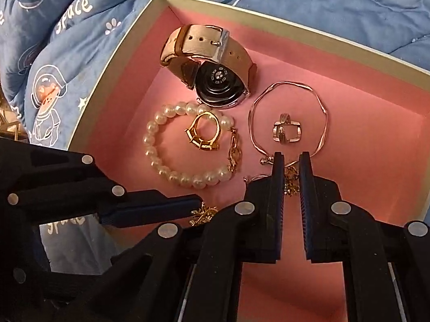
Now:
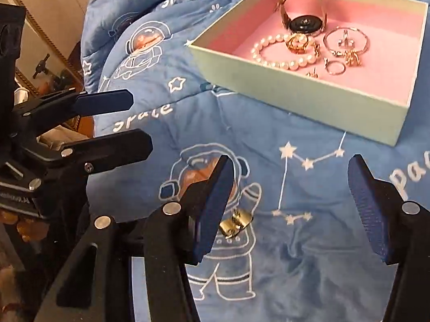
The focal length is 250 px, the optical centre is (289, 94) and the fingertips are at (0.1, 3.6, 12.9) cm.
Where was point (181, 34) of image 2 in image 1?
[74, 84]
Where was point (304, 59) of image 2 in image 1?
[213, 173]
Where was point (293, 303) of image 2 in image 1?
out of view
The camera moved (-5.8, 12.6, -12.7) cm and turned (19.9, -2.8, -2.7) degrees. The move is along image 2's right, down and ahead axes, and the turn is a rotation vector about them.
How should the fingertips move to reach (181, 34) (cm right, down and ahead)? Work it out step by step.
Match in image 1: (74, 84)
Lens distortion: large, but it mostly cancels out here
Corrected for the turn = (74, 84) rotated by (-19.9, 2.8, 2.7) degrees = (85, 162)
Parallax in y = 162 - 34 = 128 px
Pixels from centre = 162 - 94 = 68 px
Depth = (focal length * move down - pixels from centre * move ahead) / parallax = (250 * 12.6 - 68 * (-12.7)) / 128 = (3150 - (-863.6)) / 128 = 4013.6 / 128 = 31.4 cm
Right of the camera: about -14.8 cm
Down from the camera: about -8.3 cm
Offset = (right, down, depth) - fingertips = (-14.8, -8.3, 31.4) - (0.1, 3.6, 12.9) = (-14.9, -11.9, 18.5) cm
Between the fingers? no
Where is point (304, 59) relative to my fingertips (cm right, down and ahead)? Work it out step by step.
Match in image 1: (213, 173)
Lens distortion: small
Corrected for the turn = (213, 173) rotated by (-19.9, 2.8, 2.7) degrees = (206, 278)
Parallax in y = 278 - 59 = 219 px
Pixels from centre = 278 - 94 = 184 px
Depth = (focal length * move down - pixels from centre * move ahead) / parallax = (250 * 12.6 - 184 * (-12.7)) / 219 = (3150 - (-2336.8)) / 219 = 5486.8 / 219 = 25.1 cm
Right of the camera = (x - centre x) * depth / focal length = (304 - 289) * 25.1 / 250 = 1.5 cm
Down from the camera = (y - centre y) * depth / focal length = (59 - 94) * 25.1 / 250 = -3.5 cm
Offset = (right, down, depth) - fingertips = (1.5, -3.5, 25.1) - (0.1, 3.6, 12.9) = (1.4, -7.1, 12.2) cm
Between the fingers? no
